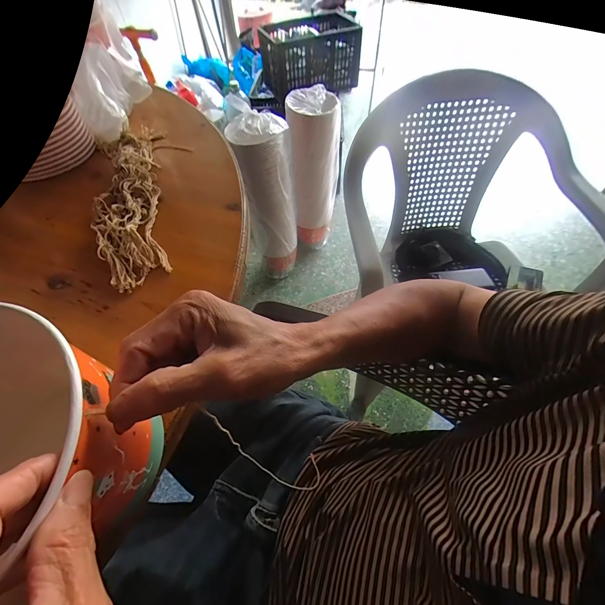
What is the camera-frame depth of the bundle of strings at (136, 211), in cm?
46.2
